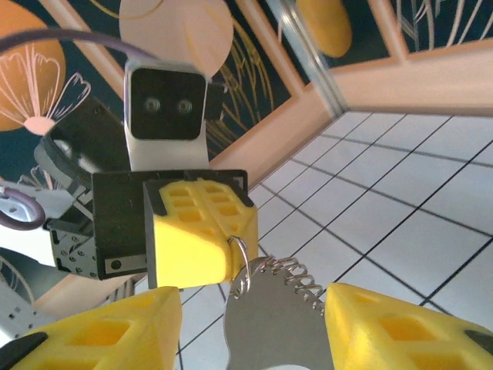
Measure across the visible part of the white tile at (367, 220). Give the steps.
True span ≈ 9.2 cm
Opposite edges: (345, 240), (391, 200)
Span in pixels = √((391 − 345)² + (240 − 200)²) = 61 px
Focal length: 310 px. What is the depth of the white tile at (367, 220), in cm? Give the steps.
Depth = focal length × true span / span in pixels = 310 × 9.2 / 61 = 46.8 cm
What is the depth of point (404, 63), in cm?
56.9
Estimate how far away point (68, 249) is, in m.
0.269
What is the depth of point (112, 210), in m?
0.171
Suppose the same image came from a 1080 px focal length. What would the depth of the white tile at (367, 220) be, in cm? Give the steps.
Depth = focal length × true span / span in pixels = 1080 × 9.2 / 61 = 162.9 cm
